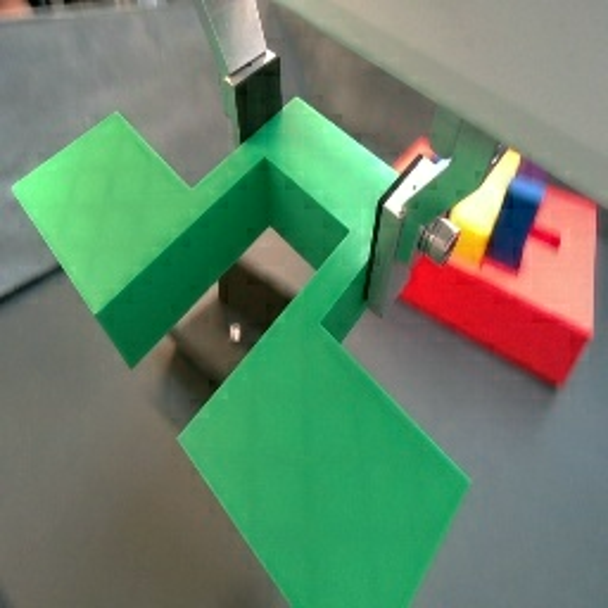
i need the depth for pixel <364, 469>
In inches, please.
3.9 inches.
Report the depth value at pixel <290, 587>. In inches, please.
3.6 inches.
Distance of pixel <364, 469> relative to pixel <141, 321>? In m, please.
0.090 meters.
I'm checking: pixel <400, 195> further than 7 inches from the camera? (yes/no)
No.
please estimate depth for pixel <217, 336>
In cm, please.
33.5 centimeters.
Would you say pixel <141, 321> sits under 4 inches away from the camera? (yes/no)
No.
